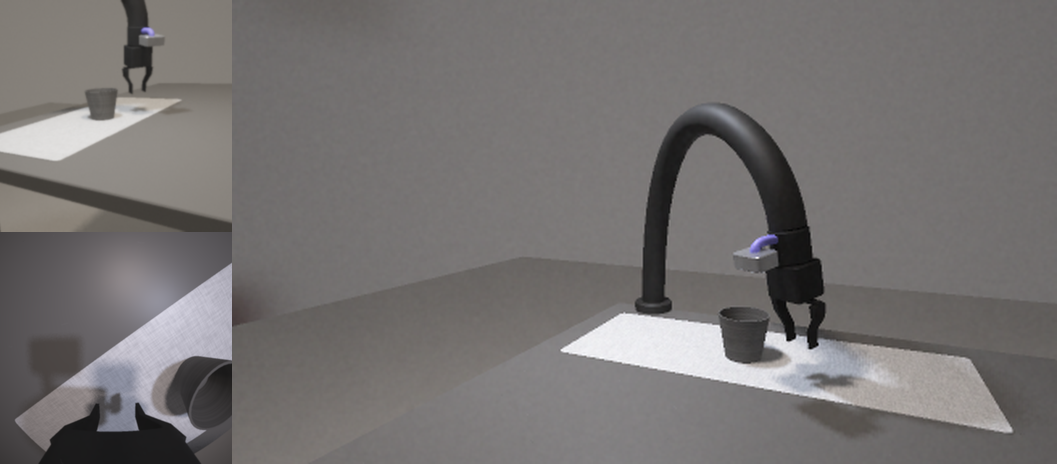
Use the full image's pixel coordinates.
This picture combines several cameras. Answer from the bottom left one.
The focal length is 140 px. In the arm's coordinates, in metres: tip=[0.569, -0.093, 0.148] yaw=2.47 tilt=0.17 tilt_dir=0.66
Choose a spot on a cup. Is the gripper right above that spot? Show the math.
Cup: at (213, 391)
Where the gripper would land: (118, 387)
Error right in the picture ≈ 0.146 m
Error up in the picture ≈ -0.005 m
Picture right, in the arm's axes = (cos(yaw), sin(yaw)) = (cos(2.47), sin(2.47)) = (-0.783, 0.622)
Picture up, in the arm's axes = (-sin(yaw), cos(yaw)) = (-0.622, -0.783)
Move = error right × picture right + error up × picture up = 0.146 × (-0.783, 0.622) + (-0.005) × (-0.622, -0.783) = (-0.111, 0.095) m
Target = tip + move = (0.569, -0.093) + (-0.111, 0.095) = (0.458, 0.002) m
Length of the move = √((-0.111)² + 0.095²) = 0.146 m
Lined up (within 0.02 m)? 0.146 ≥ 0.02, so no
